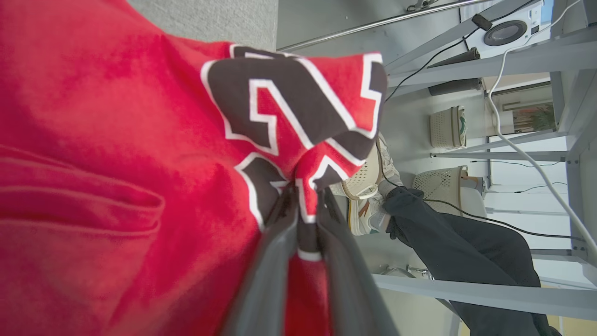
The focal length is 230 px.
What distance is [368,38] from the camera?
1273 millimetres

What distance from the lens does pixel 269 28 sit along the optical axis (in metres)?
0.203

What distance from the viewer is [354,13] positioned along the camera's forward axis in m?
1.218

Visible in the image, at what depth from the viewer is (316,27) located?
3.323 ft

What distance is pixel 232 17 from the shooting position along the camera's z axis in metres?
0.176

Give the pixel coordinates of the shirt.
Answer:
[116, 140]
